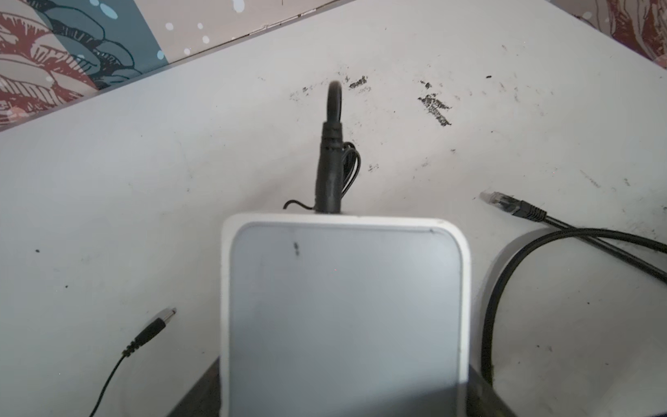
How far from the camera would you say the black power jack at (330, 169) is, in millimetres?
82 mm
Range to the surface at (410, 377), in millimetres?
75 mm
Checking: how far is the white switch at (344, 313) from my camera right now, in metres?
0.076 m
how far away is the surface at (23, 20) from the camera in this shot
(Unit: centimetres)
27.7 cm
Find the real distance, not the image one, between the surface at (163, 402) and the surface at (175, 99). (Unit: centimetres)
27.4 cm
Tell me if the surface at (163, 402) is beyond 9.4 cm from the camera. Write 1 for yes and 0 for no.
1
